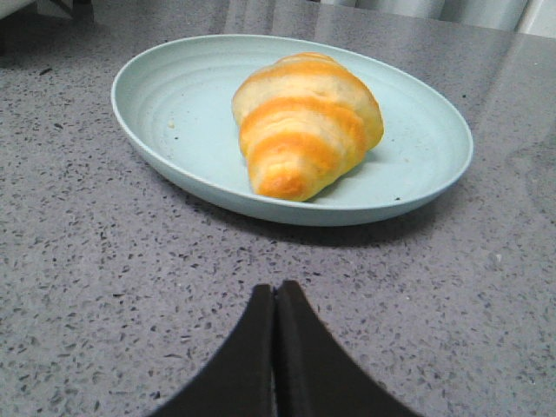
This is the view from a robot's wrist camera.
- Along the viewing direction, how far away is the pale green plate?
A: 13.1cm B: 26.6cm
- B: 26.6cm
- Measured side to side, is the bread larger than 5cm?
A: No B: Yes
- B: Yes
